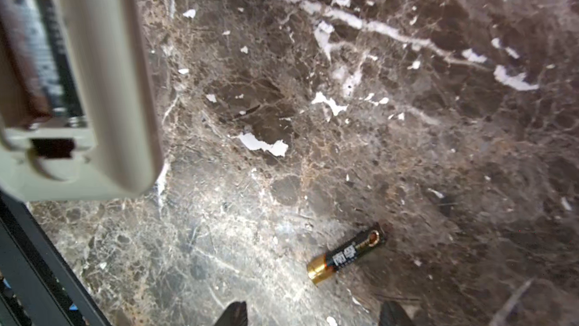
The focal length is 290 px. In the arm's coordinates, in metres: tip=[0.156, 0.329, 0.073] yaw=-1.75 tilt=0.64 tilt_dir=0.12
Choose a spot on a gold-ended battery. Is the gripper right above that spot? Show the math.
Gold-ended battery: at (338, 257)
Where the gripper would land: (330, 274)
Gap right in the image ≈ 0.005 m
Gap up in the image ≈ 0.008 m
Image right, in the arm's axes = (cos(yaw), sin(yaw)) = (cos(-1.75), sin(-1.75)) = (-0.178, -0.984)
Image up, in the arm's axes = (-sin(yaw), cos(yaw)) = (0.984, -0.178)
Move = gap right · image right + gap up · image up = 0.005 · (-0.178, -0.984) + 0.008 · (0.984, -0.178) = (0.007, -0.006) m
Goal = tip + move = (0.156, 0.329) + (0.007, -0.006) = (0.163, 0.323) m
Length of the move = √(0.007² + (-0.006)²) = 0.009 m
Lined up (within 0.02 m)? 0.009 < 0.02, so yes
